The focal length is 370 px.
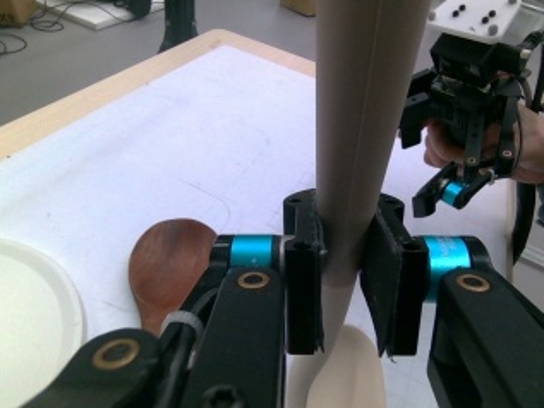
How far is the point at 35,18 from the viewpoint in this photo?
2.07 meters

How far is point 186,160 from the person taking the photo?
42.9 cm

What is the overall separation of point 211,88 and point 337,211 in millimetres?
505

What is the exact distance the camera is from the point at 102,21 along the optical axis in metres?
2.09

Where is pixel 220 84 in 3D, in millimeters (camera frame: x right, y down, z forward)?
(-75, -178, 562)

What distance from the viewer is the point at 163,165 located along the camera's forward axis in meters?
0.42

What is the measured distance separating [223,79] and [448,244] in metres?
0.55

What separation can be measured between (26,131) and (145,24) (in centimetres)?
208.7

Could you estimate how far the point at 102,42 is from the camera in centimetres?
199.0

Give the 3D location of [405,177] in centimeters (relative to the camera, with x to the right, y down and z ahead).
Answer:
(17.1, -3.4, 46.3)

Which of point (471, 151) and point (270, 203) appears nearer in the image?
point (471, 151)

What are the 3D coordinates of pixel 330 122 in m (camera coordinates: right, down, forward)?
(0.011, -0.015, 0.069)

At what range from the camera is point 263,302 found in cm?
6.3

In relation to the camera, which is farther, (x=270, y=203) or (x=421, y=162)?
(x=421, y=162)

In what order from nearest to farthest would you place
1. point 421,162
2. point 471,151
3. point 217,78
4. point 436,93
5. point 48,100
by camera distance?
point 471,151
point 436,93
point 421,162
point 217,78
point 48,100

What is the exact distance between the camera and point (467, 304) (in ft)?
0.20

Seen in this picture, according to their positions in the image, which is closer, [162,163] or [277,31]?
[162,163]

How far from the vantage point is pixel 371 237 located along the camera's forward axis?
3.67 inches

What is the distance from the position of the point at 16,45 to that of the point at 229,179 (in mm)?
1963

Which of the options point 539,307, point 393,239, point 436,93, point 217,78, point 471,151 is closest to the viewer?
point 393,239

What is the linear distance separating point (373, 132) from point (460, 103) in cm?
23.6

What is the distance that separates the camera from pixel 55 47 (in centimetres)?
188.7

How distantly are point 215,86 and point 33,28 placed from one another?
1.96m
